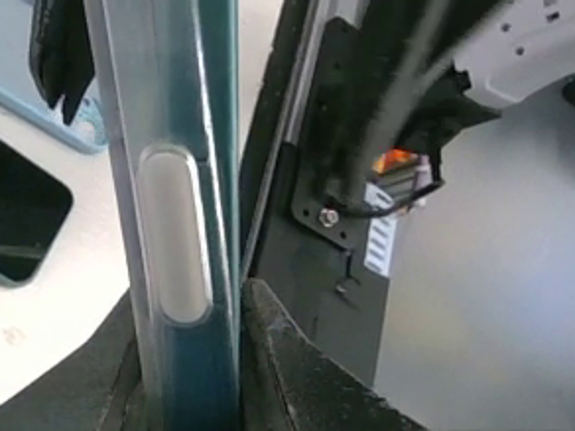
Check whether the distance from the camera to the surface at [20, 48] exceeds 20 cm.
yes

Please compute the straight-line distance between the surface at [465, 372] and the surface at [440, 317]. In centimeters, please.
I get 5 cm.

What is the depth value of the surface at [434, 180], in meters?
Depth: 0.58 m.

